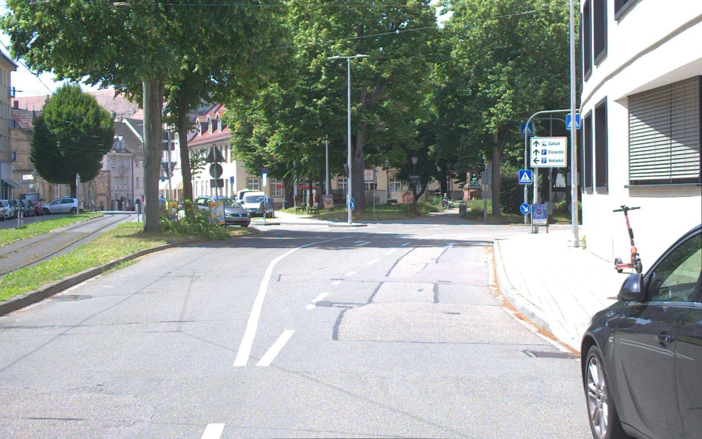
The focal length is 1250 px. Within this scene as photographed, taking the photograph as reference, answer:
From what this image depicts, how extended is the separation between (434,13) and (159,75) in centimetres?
3725

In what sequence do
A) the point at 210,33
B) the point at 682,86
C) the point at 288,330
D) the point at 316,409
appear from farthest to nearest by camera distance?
the point at 210,33 → the point at 682,86 → the point at 288,330 → the point at 316,409

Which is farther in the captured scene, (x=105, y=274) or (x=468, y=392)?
(x=105, y=274)

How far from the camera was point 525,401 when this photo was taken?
384 inches

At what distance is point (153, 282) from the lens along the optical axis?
23607 millimetres

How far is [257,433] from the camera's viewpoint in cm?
822

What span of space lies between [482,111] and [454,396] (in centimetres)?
6549

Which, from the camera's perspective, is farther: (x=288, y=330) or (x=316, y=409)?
(x=288, y=330)

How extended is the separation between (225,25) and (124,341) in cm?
2764

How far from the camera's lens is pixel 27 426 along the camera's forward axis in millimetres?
8543

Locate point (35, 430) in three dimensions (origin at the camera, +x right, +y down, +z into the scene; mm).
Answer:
(-2117, 1445, 8467)

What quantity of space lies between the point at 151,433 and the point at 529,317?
9.71 m

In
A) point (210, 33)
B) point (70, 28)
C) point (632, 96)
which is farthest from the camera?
point (210, 33)

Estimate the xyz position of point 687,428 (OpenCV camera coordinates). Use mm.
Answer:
(1647, 1030, 6081)

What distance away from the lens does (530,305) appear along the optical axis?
17752 mm

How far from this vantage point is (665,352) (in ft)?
20.5

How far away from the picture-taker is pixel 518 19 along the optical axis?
75.3 meters

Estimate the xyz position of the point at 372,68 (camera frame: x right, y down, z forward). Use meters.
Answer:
(1.39, -8.38, 72.27)

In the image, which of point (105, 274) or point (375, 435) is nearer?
point (375, 435)

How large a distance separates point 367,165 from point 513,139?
9.72 m

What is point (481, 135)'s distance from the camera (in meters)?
75.1

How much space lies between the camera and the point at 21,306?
59.5ft

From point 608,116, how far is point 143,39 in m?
16.3
